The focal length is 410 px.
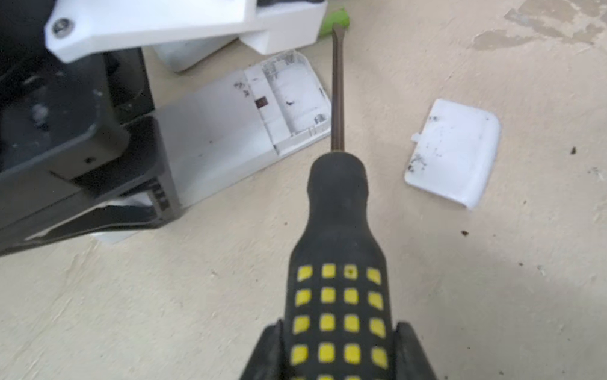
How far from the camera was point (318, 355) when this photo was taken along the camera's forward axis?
78 mm

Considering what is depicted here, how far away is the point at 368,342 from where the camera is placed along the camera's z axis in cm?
8.0

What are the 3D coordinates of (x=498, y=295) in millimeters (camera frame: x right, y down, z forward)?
(81, 40, 170)

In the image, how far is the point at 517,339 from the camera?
0.163 meters

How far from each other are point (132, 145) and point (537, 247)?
165 mm

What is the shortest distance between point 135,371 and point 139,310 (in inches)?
0.88

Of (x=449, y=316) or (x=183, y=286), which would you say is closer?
(x=449, y=316)

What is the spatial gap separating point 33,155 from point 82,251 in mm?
115

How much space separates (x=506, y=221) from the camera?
17.9 cm

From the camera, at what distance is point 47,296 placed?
0.208 meters

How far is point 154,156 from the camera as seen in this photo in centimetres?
13.4

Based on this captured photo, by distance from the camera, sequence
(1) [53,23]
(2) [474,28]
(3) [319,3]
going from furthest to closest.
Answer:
(2) [474,28] → (3) [319,3] → (1) [53,23]

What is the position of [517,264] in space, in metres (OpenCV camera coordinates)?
(0.091, 0.029, 0.173)

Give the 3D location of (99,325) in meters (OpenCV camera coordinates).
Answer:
(-0.089, 0.053, 0.198)

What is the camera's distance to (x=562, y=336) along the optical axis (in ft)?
0.528

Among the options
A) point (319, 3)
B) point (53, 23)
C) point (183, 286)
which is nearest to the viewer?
point (53, 23)

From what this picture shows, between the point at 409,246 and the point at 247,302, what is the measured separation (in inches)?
2.94

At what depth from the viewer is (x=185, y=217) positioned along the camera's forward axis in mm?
209

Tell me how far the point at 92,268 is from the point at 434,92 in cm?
18.8

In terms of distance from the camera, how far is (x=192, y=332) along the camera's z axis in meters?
0.189

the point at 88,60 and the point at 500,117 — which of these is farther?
the point at 500,117

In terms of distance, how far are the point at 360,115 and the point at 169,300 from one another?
0.122m

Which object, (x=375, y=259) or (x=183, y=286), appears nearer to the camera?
(x=375, y=259)
